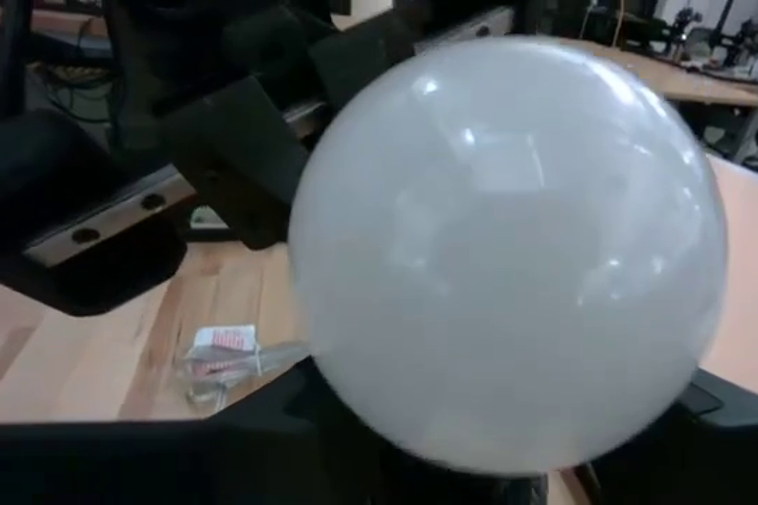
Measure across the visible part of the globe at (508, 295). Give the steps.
Actual size ≈ 6.9 cm
Edges: (508, 38), (508, 474)
Size in the image = 474 − 38 = 436 px
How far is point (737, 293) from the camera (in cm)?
60.2
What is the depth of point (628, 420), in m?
0.068
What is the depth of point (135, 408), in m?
0.346
